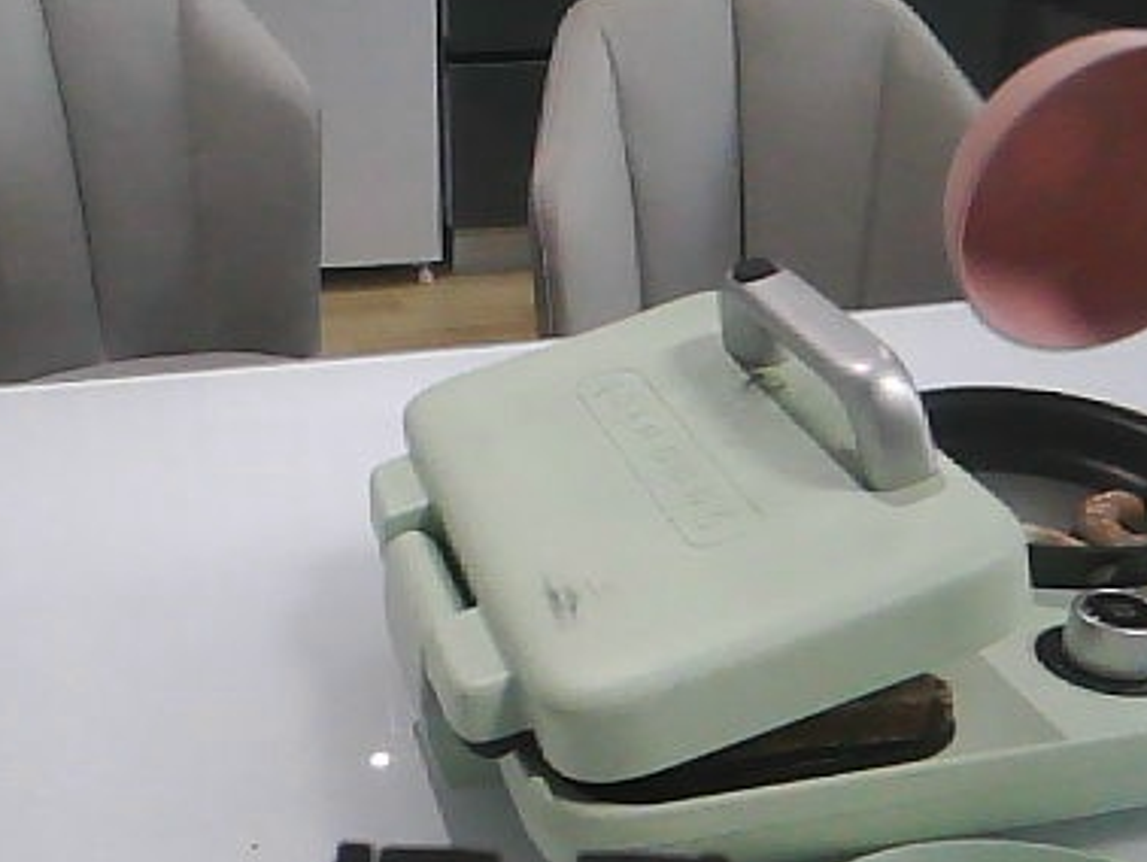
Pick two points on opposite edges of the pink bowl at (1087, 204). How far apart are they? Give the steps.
Actual size ~ 12.3 cm
Opposite edges: (1095, 340), (1109, 30)
Size in pixels = sqrt((1109 - 1095)**2 + (340 - 30)**2) = 310 px
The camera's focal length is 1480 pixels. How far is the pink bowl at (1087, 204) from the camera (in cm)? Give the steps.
Distance = focal length * actual size / size in pixels = 1480 * 12.3 / 310 = 58.7 cm
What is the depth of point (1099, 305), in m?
0.629
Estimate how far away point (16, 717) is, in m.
0.596
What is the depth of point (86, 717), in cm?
59.7
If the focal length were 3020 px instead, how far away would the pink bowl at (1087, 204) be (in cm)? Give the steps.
Distance = focal length * actual size / size in pixels = 3020 * 12.3 / 310 = 119.8 cm
